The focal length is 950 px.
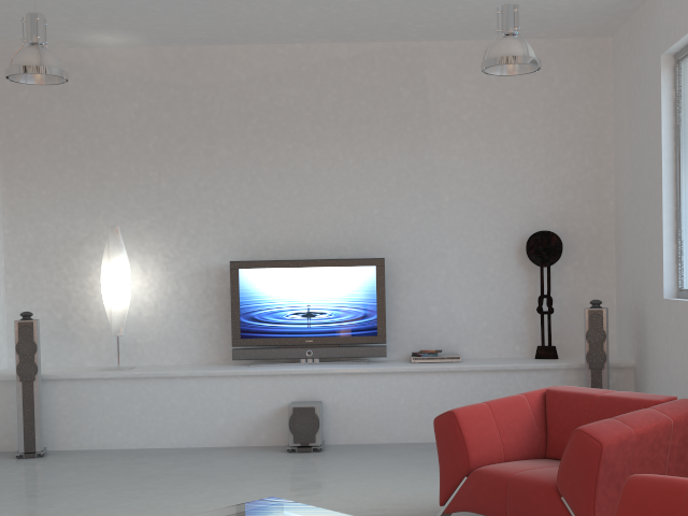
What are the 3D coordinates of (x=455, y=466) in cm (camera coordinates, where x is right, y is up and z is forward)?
(60, -112, 504)

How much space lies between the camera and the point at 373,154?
8.61 metres

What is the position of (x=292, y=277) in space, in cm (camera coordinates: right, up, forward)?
(-44, -18, 838)

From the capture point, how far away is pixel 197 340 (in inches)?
341

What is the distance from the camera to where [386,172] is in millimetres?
8605

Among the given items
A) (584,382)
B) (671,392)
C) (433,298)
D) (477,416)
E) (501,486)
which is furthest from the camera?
(433,298)

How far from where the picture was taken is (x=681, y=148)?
693 cm

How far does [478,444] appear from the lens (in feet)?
16.6

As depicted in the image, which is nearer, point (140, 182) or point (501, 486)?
point (501, 486)

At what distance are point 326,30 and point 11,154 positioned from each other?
120 inches

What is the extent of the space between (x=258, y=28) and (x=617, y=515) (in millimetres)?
5834

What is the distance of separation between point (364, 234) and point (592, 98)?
2.38m

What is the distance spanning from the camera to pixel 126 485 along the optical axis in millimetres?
6615

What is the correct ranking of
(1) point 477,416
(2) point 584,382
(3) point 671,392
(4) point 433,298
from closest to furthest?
1. (1) point 477,416
2. (3) point 671,392
3. (2) point 584,382
4. (4) point 433,298

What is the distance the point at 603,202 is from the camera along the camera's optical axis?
851 centimetres

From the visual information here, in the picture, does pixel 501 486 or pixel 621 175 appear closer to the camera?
pixel 501 486

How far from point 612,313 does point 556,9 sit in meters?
2.73

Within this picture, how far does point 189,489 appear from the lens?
6.42m

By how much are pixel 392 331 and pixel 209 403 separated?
1.76 meters

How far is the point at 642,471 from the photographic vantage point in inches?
179

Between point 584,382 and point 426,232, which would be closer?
point 584,382

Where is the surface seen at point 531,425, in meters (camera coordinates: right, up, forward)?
(1.07, -0.95, 5.34)

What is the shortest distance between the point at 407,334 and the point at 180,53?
3243 mm
